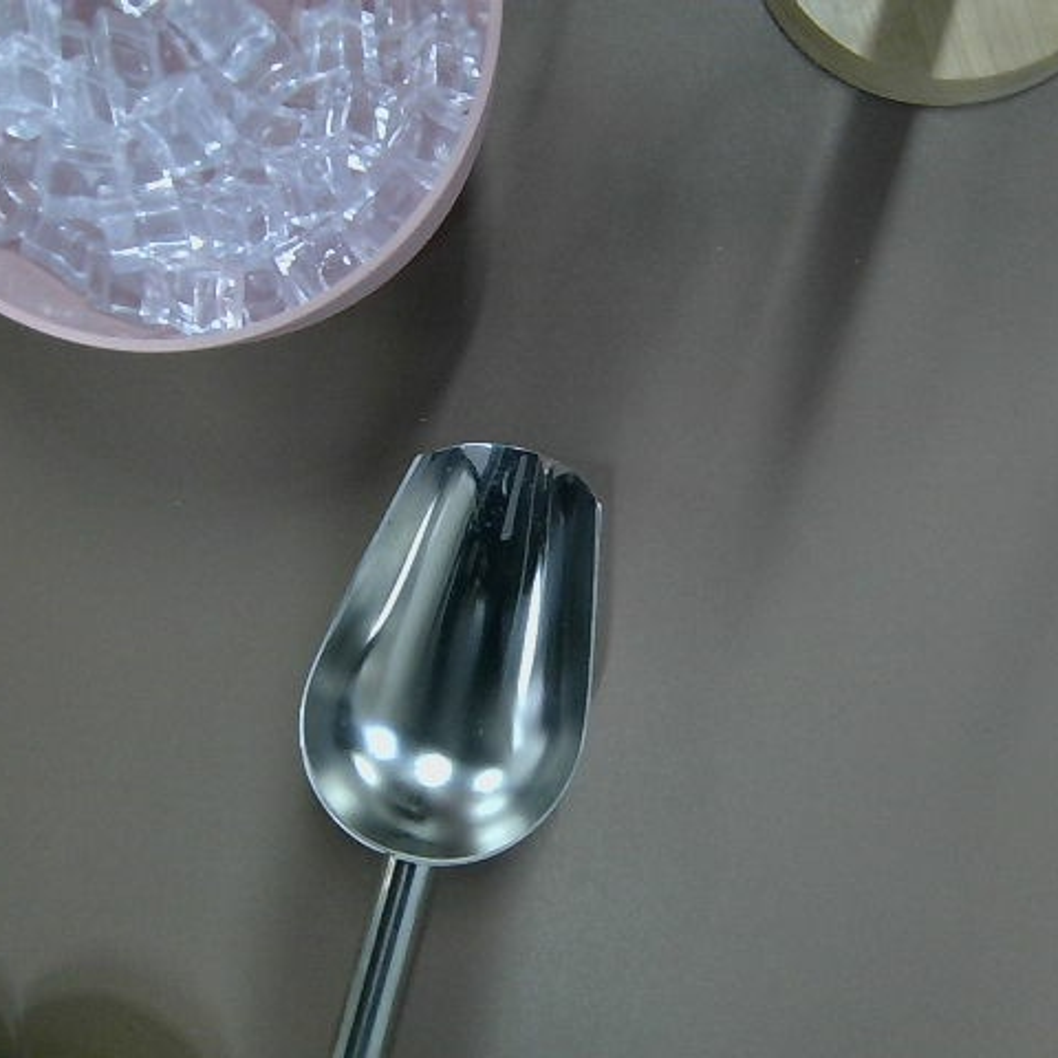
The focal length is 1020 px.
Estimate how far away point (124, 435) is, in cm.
39.3
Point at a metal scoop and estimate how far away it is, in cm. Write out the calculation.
Location: (444, 706)
Opposite edges: (302, 735), (571, 771)
Apparent size = √((571 - 302)² + (771 - 735)²) = 271 px
Physical size ≈ 9.4 cm
Depth = focal length · physical size / apparent size = 1020 · 9.4 / 271 = 35.4 cm
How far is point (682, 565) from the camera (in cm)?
38.6
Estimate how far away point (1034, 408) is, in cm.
38.0
